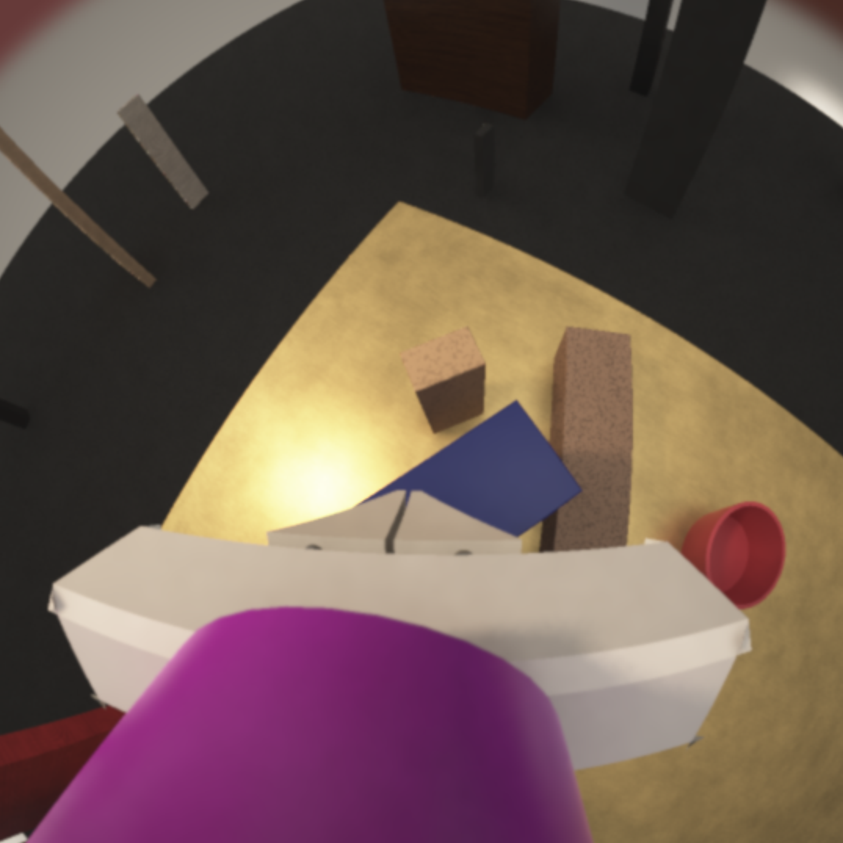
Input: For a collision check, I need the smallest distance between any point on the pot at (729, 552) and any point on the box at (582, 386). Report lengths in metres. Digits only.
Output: 0.09
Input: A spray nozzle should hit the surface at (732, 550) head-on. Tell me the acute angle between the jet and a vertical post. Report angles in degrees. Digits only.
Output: 0
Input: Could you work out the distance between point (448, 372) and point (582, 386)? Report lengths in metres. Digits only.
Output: 0.13
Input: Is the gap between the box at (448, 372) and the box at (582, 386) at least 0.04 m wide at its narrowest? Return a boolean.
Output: True
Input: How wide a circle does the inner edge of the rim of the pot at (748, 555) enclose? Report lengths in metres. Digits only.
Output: 0.10
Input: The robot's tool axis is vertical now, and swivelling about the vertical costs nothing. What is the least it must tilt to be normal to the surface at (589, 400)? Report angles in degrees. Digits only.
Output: 0
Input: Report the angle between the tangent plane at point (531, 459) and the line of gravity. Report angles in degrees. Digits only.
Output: 90
